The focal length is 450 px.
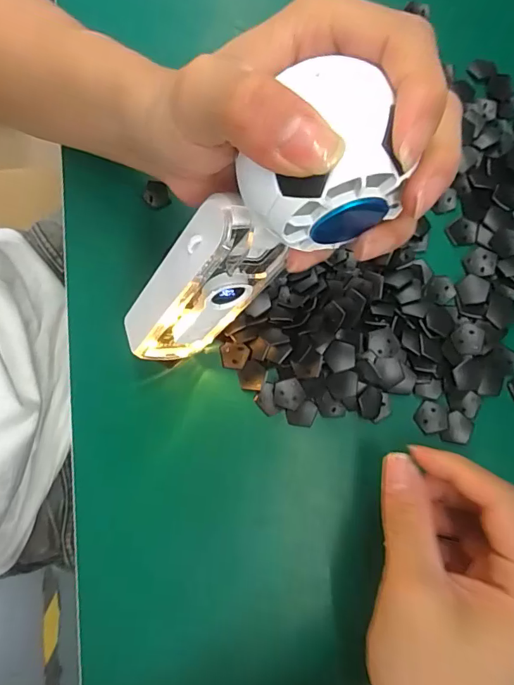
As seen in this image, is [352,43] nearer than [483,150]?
Yes

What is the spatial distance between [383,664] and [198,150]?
0.21 m

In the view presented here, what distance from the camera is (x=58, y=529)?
0.41 m

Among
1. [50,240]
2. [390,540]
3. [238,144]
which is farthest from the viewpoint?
[50,240]

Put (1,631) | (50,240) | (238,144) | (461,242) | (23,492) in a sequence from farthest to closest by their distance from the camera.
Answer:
(1,631)
(50,240)
(23,492)
(461,242)
(238,144)

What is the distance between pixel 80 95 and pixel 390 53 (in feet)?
0.53

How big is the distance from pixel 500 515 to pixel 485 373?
0.10 meters

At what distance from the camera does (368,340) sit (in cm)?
26.7

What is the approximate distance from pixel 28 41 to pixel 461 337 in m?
0.30

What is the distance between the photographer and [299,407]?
26.8cm

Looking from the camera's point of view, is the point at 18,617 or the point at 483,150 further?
the point at 18,617

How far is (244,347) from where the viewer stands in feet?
0.89

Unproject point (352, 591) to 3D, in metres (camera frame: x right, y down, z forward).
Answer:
(0.058, 0.150, 0.274)

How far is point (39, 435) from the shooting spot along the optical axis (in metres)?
0.39

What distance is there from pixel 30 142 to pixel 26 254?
2.712 feet

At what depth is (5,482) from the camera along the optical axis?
0.29m

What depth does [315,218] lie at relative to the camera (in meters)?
0.15

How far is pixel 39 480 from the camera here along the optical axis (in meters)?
0.39

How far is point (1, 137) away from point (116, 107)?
1.16 metres

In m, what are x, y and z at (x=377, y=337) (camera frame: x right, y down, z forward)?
(0.071, -0.003, 0.266)

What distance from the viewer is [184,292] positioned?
20.6cm

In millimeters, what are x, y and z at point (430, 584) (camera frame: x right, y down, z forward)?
(70, 97, 183)

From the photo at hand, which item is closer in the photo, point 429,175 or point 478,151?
point 429,175
